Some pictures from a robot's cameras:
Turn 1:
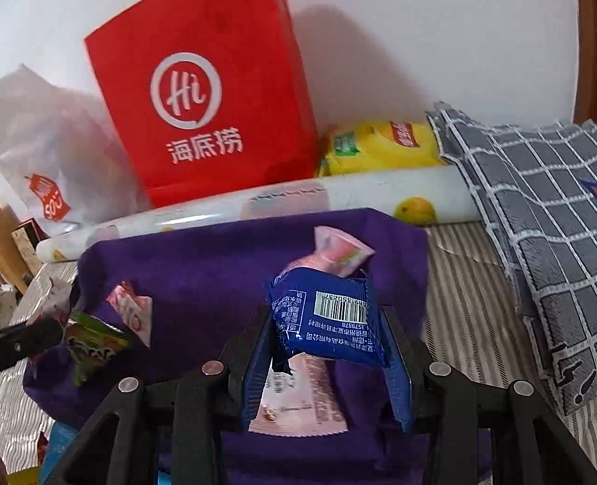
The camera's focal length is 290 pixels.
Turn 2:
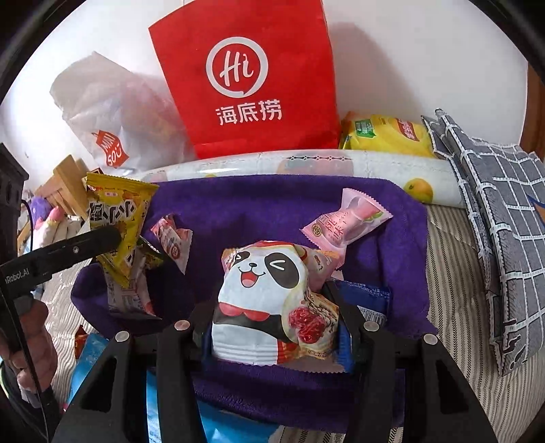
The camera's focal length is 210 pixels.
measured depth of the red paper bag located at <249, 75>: 19cm
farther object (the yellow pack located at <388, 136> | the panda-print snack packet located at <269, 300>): the yellow pack
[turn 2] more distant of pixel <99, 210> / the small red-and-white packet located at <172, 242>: the small red-and-white packet located at <172, 242>
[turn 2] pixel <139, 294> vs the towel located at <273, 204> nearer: pixel <139, 294>
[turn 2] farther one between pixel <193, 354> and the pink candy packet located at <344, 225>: the pink candy packet located at <344, 225>
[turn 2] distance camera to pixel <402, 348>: 6cm
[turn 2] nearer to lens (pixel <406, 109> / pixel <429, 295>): pixel <429, 295>
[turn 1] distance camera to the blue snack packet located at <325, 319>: 10cm
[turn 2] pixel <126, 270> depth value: 13cm
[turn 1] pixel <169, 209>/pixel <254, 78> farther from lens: pixel <169, 209>
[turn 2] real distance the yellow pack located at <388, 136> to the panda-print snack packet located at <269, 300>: 27cm
